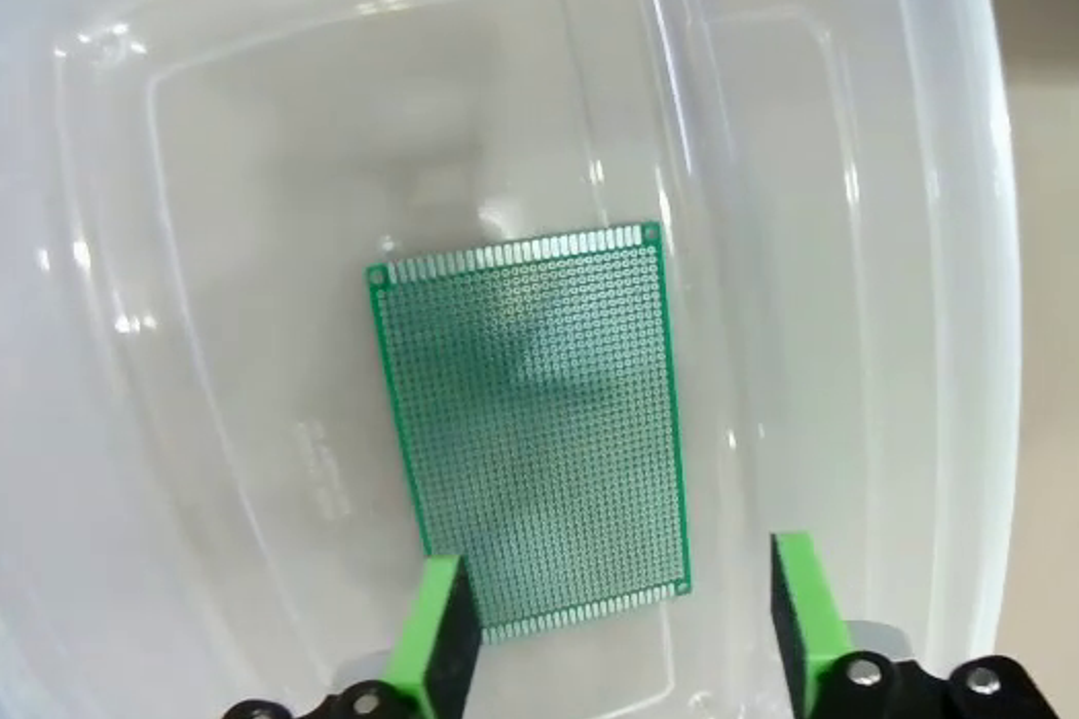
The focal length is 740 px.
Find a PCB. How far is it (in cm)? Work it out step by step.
Position in the image: (531, 428)
Opposite edges: (403, 458), (677, 411)
Size in the image = √((677 − 403)² + (458 − 411)²) = 278 px
Physical size ≈ 8.1 cm
Distance from the camera = focal length × physical size / size in the image = 740 × 8.1 / 278 = 21.6 cm
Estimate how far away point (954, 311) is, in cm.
13.2
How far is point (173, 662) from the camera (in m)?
0.203
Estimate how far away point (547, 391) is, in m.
0.211
